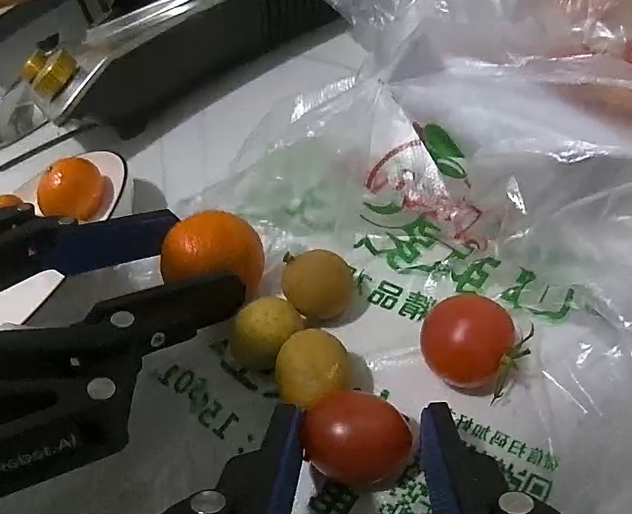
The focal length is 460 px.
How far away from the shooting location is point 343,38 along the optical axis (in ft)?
1.28

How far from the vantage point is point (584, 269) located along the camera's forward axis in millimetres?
121

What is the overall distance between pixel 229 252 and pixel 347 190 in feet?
0.19

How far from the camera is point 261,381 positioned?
157 mm

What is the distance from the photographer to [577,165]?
11.5 cm

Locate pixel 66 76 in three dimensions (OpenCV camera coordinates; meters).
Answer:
(-0.194, -0.141, 0.298)

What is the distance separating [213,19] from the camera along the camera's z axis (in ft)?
1.08

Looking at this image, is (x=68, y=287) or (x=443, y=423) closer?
(x=443, y=423)

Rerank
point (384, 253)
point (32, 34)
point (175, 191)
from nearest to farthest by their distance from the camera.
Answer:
point (384, 253) → point (175, 191) → point (32, 34)

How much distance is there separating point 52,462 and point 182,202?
170 mm

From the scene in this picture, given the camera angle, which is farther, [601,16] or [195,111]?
[195,111]

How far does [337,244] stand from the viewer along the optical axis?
19.2 centimetres

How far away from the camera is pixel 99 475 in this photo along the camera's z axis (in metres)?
0.14

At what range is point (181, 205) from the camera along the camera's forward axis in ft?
0.77

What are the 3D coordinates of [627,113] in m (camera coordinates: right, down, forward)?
(0.080, -0.040, 0.096)

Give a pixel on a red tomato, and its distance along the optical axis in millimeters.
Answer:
(356, 436), 108 millimeters

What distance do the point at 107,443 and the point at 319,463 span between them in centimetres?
5.4

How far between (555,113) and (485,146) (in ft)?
0.08

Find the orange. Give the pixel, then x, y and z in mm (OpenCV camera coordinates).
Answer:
[211,256], at (-38, 0, 163)
